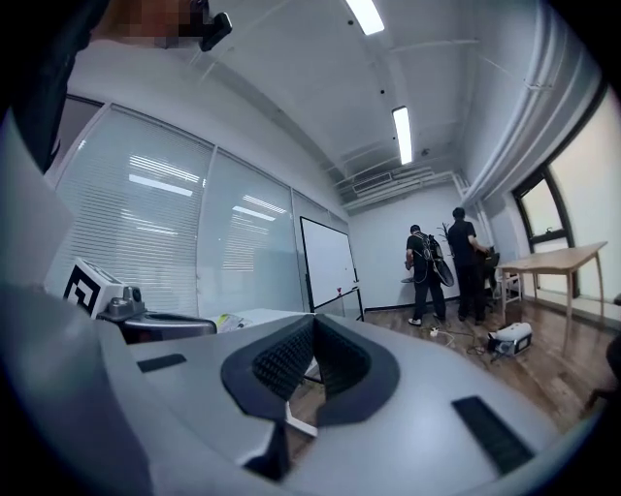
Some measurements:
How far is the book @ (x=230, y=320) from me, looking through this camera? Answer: Roughly 0.61 m.
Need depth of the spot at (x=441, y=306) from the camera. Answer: Roughly 1.97 m.
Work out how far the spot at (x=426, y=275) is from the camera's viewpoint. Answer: Roughly 2.08 m.
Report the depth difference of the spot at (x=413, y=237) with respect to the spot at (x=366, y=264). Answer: Roughly -1.29 m.
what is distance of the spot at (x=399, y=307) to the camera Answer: Roughly 2.95 m.
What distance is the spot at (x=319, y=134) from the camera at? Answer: Roughly 2.28 m.
